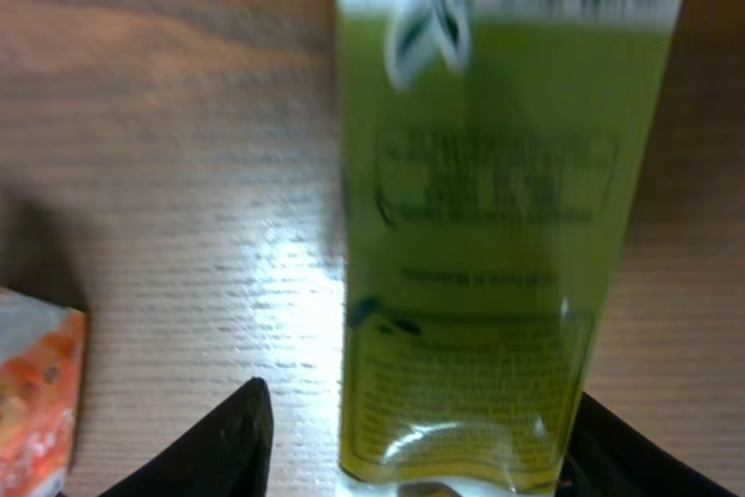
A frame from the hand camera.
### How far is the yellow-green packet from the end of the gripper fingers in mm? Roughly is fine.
72 mm

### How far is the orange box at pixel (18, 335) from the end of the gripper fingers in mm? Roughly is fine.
97 mm

